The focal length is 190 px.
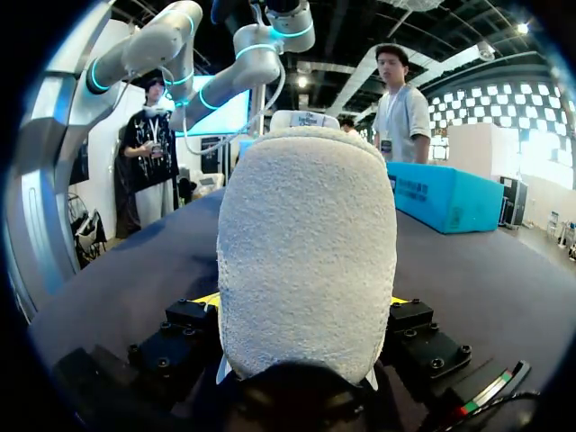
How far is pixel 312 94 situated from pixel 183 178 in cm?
568.7

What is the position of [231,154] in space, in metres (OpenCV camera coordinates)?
(-1.649, -1.603, 4.131)

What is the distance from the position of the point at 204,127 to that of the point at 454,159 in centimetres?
607.2

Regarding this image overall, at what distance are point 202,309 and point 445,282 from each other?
242 mm

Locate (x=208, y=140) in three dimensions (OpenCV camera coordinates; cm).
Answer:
(-226.3, -197.4, 395.7)

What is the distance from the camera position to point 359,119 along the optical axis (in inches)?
259.06

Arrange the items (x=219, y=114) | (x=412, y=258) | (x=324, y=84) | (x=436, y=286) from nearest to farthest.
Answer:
(x=436, y=286)
(x=412, y=258)
(x=219, y=114)
(x=324, y=84)

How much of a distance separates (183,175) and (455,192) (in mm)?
3690

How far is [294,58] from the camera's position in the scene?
4.206m

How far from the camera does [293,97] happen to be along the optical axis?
19.959ft

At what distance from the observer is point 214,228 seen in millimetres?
328

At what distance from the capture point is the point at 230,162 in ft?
13.526

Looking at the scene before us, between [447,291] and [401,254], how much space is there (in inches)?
3.87

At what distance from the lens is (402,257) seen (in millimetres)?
236

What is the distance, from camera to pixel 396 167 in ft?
1.672

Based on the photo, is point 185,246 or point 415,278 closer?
point 415,278

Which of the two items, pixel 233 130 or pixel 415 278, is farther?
pixel 233 130

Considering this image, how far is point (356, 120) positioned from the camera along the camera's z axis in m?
6.637

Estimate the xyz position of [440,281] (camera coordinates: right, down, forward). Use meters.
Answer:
(0.168, 0.072, 0.174)

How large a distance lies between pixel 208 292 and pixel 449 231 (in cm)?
44.9

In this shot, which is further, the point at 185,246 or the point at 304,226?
the point at 185,246

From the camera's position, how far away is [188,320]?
2.45 inches

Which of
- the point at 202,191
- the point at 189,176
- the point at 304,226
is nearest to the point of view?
the point at 304,226
